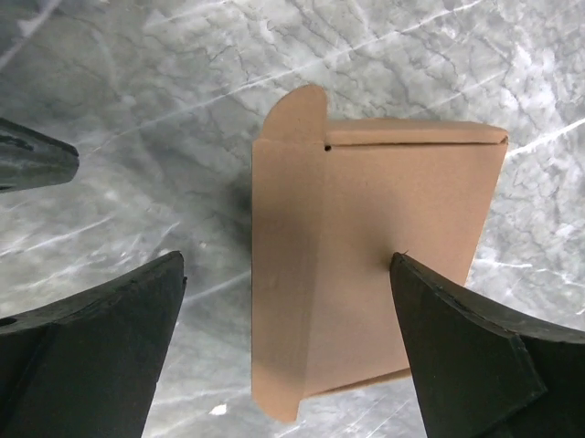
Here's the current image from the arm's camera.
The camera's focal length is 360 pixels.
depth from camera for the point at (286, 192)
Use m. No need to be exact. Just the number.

0.12

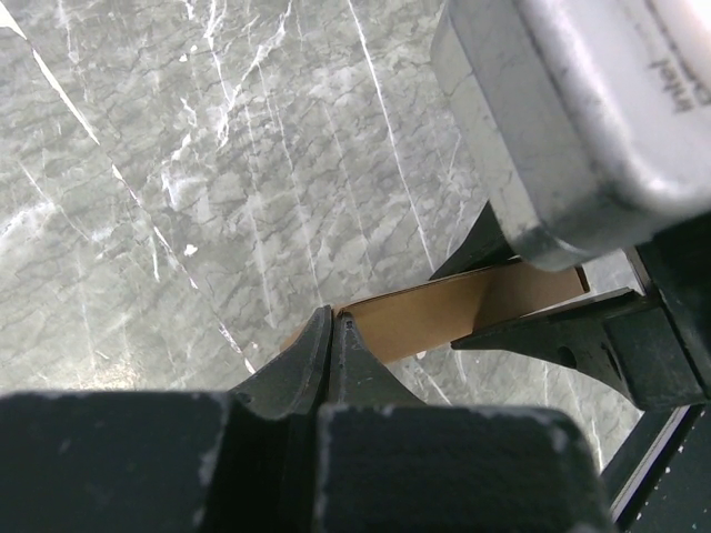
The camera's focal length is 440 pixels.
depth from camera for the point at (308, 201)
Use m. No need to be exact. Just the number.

0.26

